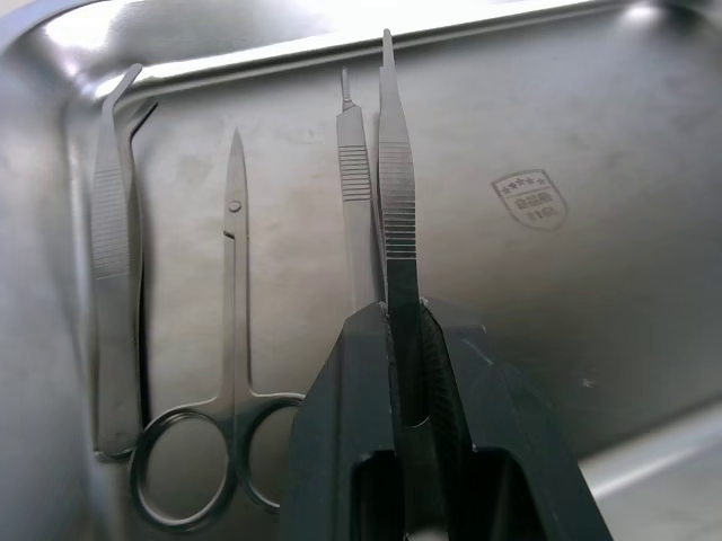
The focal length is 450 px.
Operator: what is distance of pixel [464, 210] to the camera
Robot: 0.121 m.
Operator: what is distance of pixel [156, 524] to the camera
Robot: 0.085 m.
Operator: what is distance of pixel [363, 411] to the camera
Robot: 0.063 m.
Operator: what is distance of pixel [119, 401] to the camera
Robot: 0.094 m.
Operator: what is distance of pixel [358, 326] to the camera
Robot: 0.081 m.
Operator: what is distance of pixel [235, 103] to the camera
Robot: 0.139 m.
